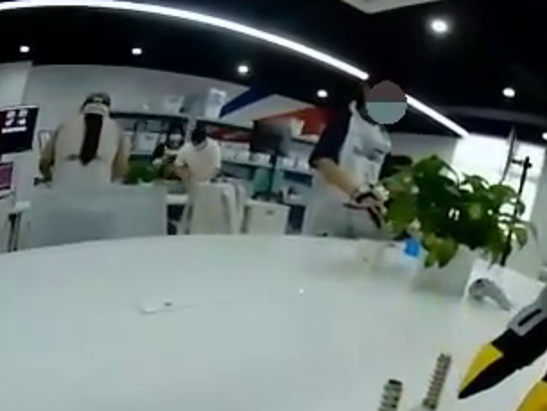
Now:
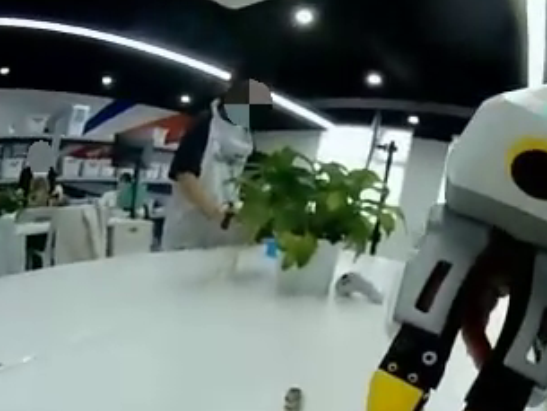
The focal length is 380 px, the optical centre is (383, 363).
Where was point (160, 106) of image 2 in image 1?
[296, 98]
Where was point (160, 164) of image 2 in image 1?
[297, 153]
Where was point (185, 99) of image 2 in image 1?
[322, 94]
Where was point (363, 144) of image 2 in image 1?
[498, 156]
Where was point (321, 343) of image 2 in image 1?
[456, 334]
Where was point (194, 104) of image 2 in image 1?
[331, 100]
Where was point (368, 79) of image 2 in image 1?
[503, 92]
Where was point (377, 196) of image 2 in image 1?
[512, 209]
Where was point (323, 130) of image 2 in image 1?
[459, 137]
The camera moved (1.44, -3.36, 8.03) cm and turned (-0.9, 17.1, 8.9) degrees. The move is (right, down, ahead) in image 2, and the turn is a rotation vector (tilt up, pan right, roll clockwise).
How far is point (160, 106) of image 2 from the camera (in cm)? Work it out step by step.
In image 1: (296, 98)
Lens distortion: too large to triangulate
Estimated depth ≈ 351.1 cm
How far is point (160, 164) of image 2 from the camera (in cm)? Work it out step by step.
In image 1: (297, 153)
Lens distortion: too large to triangulate
Estimated depth ≈ 355.2 cm
